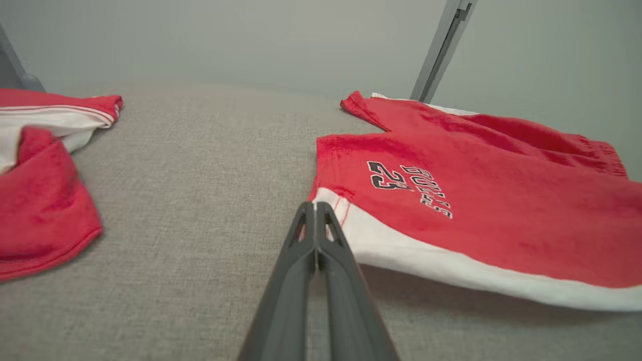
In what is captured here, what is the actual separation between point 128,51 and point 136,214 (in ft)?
1.99

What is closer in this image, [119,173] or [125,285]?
[125,285]

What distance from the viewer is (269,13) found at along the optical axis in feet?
1.68

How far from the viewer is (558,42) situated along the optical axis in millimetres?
562

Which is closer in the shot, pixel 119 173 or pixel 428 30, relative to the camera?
pixel 119 173

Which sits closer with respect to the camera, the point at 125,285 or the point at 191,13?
the point at 125,285

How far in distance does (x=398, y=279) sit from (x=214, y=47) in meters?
0.62

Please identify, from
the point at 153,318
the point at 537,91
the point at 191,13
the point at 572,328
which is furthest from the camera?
the point at 537,91

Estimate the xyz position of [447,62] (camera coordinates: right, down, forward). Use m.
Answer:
(0.316, -0.322, 0.604)

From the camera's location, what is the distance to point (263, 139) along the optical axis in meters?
0.23

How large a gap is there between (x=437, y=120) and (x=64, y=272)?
35.3 centimetres

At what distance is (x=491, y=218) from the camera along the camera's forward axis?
17.5cm

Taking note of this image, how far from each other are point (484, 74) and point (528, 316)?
0.68 meters

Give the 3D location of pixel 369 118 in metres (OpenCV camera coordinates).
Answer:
(0.060, -0.089, 0.300)

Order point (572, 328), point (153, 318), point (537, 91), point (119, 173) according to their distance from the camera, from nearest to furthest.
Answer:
1. point (153, 318)
2. point (572, 328)
3. point (119, 173)
4. point (537, 91)

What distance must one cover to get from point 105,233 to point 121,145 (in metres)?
0.10

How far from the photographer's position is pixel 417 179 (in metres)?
0.20

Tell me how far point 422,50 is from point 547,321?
0.61 meters

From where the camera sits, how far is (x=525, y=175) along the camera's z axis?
217 millimetres

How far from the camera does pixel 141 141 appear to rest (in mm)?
211

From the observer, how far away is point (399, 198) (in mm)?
168

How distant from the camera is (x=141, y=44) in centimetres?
53.4

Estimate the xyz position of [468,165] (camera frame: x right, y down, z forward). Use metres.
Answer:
(0.134, -0.023, 0.221)
